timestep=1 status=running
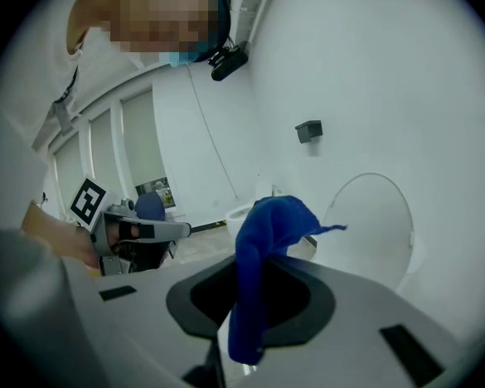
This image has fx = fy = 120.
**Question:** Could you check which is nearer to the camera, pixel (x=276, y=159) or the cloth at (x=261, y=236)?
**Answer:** the cloth at (x=261, y=236)

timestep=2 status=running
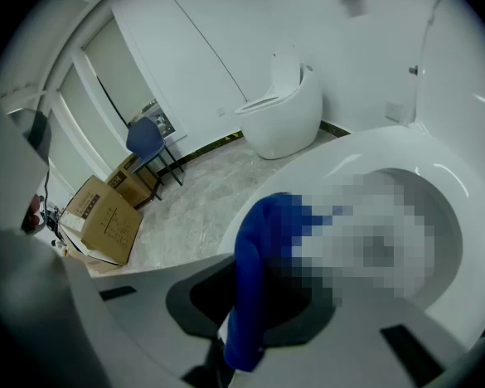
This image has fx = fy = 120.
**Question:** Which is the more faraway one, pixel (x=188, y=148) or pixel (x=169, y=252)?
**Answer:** pixel (x=188, y=148)

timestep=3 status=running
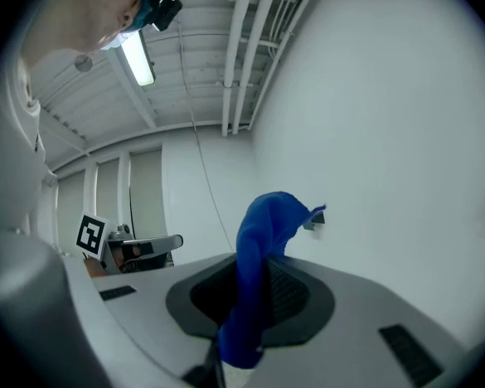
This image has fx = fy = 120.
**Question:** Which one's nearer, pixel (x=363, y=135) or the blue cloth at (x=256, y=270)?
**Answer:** the blue cloth at (x=256, y=270)

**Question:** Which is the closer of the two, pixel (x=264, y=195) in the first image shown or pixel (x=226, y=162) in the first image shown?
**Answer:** pixel (x=264, y=195) in the first image shown

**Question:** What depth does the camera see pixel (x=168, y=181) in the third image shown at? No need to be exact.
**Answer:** approximately 1.8 m

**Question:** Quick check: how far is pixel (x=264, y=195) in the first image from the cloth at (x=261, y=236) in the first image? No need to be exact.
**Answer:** approximately 1.2 m

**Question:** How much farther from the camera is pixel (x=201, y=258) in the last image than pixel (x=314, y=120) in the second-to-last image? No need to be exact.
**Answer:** 1.0 m

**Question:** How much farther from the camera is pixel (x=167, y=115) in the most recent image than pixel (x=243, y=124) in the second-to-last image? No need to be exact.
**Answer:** 0.9 m

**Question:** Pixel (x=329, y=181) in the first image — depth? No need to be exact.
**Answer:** approximately 0.7 m

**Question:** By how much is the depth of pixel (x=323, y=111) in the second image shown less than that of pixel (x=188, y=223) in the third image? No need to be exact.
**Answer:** 0.9 m

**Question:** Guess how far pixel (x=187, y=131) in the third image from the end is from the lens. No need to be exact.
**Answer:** approximately 1.6 m

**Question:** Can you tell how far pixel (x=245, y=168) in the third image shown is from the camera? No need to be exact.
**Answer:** approximately 2.0 m

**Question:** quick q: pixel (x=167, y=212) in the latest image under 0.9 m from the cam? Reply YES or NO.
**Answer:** NO

